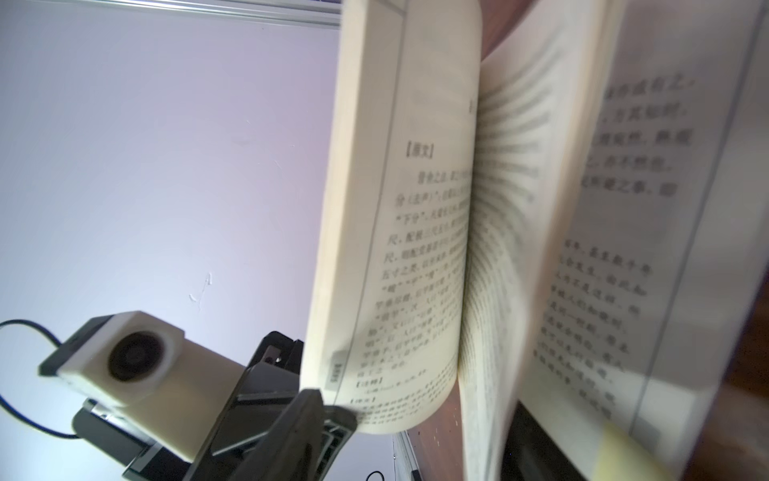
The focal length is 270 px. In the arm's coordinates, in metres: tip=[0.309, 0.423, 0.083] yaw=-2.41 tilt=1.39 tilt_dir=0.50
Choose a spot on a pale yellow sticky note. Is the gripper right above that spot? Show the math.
Pale yellow sticky note: at (626, 461)
Spot straight below the gripper: (573, 372)
Offset right in the image ≈ 0.022 m
Offset up in the image ≈ -0.014 m
Image right, in the arm's axes = (cos(yaw), sin(yaw)) = (cos(-2.41), sin(-2.41)) = (-0.744, -0.668)
Image up, in the arm's axes = (-sin(yaw), cos(yaw)) = (0.668, -0.744)
Move = offset right × image right + offset up × image up = 0.022 × (-0.744, -0.668) + (-0.014) × (0.668, -0.744) = (-0.026, -0.004) m
New position = tip + move = (0.309, 0.423) + (-0.026, -0.004) = (0.283, 0.419) m
Distance to move = √((-0.026)² + (-0.004)²) = 0.026 m
Lined up (within 0.02 m)? 0.026 ≥ 0.02, so no
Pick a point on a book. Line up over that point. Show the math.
Book: at (588, 211)
Spot straight below the gripper: (573, 372)
Offset right in the image ≈ -0.005 m (as if seen from straight overhead; perspective puts the point's pixel right of the landing spot)
Offset up in the image ≈ 0.059 m
Image right, in the arm's axes = (cos(yaw), sin(yaw)) = (cos(-2.41), sin(-2.41)) = (-0.744, -0.668)
Image up, in the arm's axes = (-sin(yaw), cos(yaw)) = (0.668, -0.744)
Move = offset right × image right + offset up × image up = -0.005 × (-0.744, -0.668) + 0.059 × (0.668, -0.744) = (0.043, -0.041) m
New position = tip + move = (0.309, 0.423) + (0.043, -0.041) = (0.352, 0.382) m
Distance to move = √(0.043² + (-0.041)²) = 0.059 m
Lined up to begin with (within 0.02 m)? 0.059 ≥ 0.02, so no
